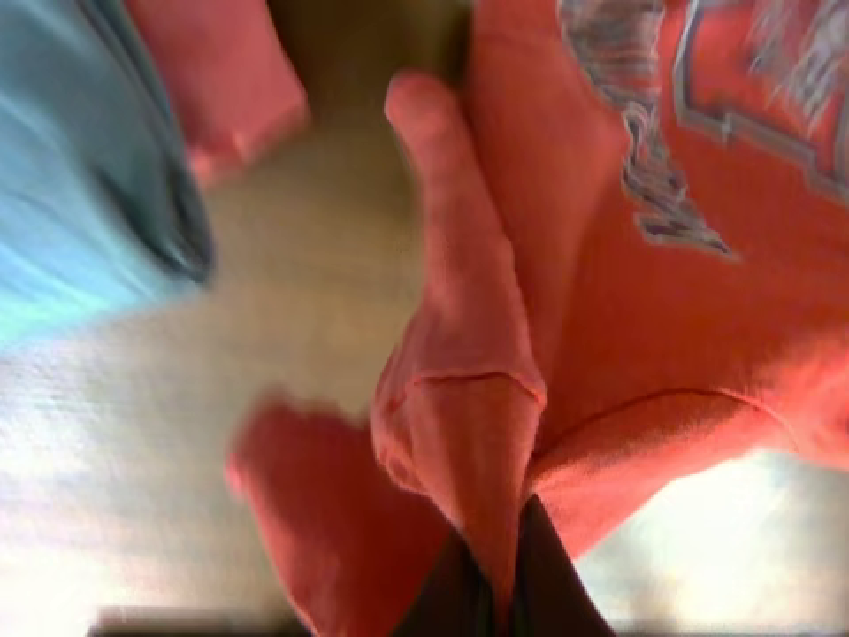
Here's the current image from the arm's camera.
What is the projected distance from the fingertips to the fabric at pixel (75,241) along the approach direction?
About 8.0 cm, forward only.
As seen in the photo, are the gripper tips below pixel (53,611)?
No.
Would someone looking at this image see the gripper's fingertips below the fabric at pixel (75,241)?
Yes.
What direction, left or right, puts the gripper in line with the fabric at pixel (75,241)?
Should be left.
